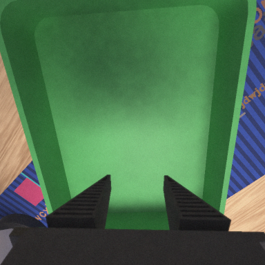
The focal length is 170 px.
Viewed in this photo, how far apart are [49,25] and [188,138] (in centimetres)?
20.3

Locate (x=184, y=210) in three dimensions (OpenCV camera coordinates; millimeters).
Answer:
(29, 44, 98)

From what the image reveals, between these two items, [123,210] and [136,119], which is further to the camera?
[123,210]

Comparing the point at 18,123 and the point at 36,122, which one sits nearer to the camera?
the point at 36,122

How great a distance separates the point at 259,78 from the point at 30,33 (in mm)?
254

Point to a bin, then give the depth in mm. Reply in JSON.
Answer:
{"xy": [128, 96], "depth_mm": 207}

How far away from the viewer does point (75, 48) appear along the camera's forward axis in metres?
0.189

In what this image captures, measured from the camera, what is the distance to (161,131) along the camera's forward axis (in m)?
0.221

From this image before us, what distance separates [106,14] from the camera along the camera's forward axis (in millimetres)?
178

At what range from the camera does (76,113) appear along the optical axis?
215mm

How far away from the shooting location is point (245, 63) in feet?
0.476

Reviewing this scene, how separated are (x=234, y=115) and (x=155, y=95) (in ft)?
0.281

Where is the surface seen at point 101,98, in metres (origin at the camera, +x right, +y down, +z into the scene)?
(-0.037, -0.041, 0.208)

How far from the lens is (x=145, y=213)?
265 millimetres

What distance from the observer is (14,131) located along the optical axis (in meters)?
0.230

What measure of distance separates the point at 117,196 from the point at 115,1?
0.234m

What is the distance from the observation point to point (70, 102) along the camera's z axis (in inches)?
8.30
